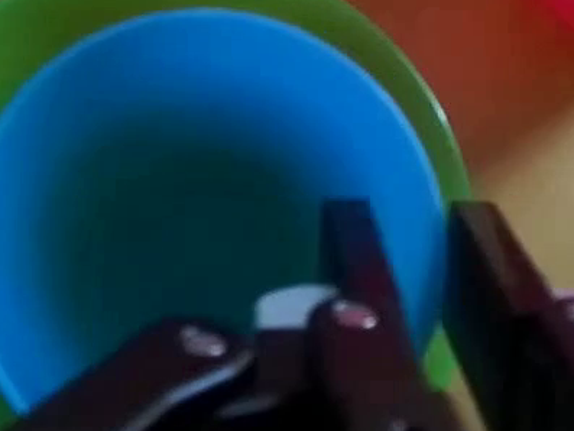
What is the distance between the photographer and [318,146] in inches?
6.94

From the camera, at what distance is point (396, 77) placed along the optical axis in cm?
21.4

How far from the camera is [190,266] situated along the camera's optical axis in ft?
0.610

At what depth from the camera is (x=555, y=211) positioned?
26.4 cm

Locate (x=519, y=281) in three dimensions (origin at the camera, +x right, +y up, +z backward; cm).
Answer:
(3.1, -0.9, -14.5)

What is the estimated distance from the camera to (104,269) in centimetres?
18.1

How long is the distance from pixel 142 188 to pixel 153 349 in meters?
0.066

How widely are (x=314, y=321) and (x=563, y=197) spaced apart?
15.2cm

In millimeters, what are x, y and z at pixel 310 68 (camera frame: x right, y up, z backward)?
(4, 24, -173)

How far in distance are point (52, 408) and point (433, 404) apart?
0.038m

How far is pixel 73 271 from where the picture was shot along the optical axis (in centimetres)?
17.8

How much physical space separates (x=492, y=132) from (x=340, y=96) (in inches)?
3.94

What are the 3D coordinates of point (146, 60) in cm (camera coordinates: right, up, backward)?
(-2.3, 2.5, -17.1)

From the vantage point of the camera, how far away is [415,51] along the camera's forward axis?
0.868ft

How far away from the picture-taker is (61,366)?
173mm

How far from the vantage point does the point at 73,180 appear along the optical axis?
17.5 cm

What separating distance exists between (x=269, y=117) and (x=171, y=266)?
0.105ft
